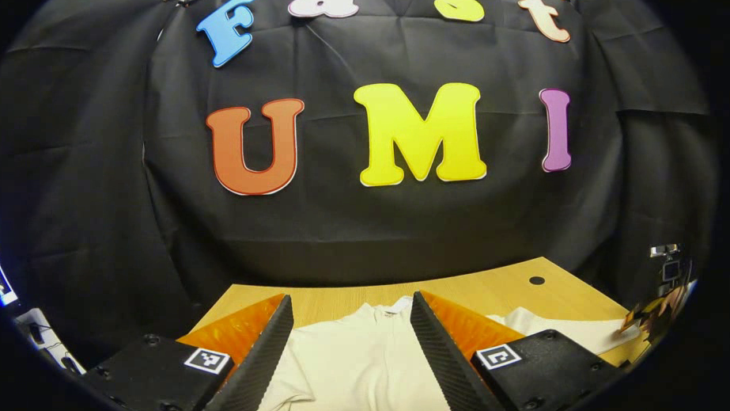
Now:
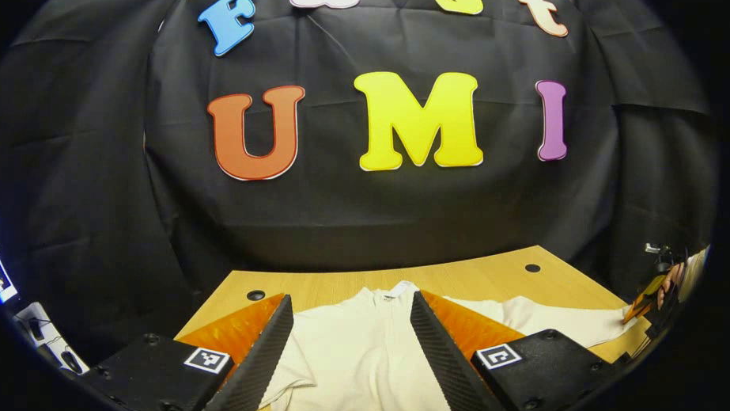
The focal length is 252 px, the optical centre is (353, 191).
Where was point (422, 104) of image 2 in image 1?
[424, 116]
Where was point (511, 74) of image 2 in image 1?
[514, 82]
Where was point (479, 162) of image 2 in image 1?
[483, 176]
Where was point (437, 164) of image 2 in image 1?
[440, 178]
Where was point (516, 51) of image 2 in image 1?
[518, 59]
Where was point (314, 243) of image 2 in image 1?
[314, 258]
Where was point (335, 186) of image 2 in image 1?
[336, 201]
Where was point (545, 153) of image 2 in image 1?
[549, 164]
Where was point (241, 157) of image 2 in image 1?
[240, 171]
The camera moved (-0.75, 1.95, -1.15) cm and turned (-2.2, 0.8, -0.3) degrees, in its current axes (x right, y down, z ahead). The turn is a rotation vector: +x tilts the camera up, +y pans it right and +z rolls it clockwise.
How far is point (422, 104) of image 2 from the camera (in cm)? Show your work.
In image 1: (424, 116)
Lens distortion: too large to triangulate
Depth by eye ≈ 63.9 cm
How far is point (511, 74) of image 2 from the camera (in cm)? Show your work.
In image 1: (514, 82)
Lens distortion: too large to triangulate
Depth by eye ≈ 60.7 cm
